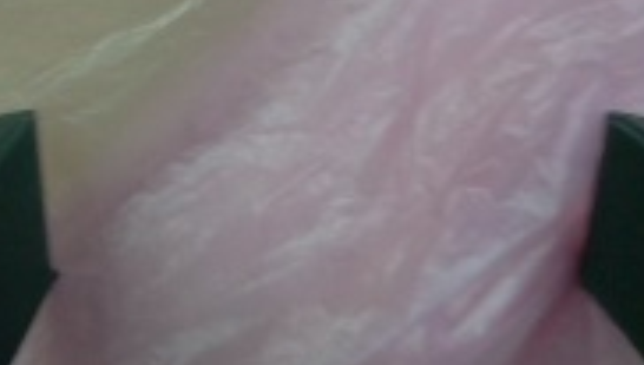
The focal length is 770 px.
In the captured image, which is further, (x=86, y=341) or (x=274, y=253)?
(x=274, y=253)

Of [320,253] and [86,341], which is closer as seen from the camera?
[86,341]

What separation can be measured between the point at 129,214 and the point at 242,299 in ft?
0.085

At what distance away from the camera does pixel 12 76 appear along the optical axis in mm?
125

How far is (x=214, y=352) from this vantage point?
0.117m

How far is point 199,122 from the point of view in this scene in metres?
0.124

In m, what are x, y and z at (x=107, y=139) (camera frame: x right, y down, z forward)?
(-0.033, -0.007, 0.116)

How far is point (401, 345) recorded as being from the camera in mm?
119

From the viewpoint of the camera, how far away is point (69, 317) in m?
0.094

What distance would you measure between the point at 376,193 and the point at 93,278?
0.158ft

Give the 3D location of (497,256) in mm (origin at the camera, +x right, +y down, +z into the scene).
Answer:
(22, 9, 102)

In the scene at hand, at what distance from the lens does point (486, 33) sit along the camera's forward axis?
0.432 feet

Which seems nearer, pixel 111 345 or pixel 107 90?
pixel 111 345

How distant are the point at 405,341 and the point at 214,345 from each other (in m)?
0.029

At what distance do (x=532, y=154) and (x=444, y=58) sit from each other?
0.029 m

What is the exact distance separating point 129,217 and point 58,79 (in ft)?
0.125

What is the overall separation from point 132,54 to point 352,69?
0.037m

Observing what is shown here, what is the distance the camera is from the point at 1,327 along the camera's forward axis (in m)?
0.081

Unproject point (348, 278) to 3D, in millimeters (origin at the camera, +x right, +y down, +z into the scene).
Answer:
(4, 15, 121)

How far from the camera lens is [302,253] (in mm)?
121

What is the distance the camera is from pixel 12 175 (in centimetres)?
8.2
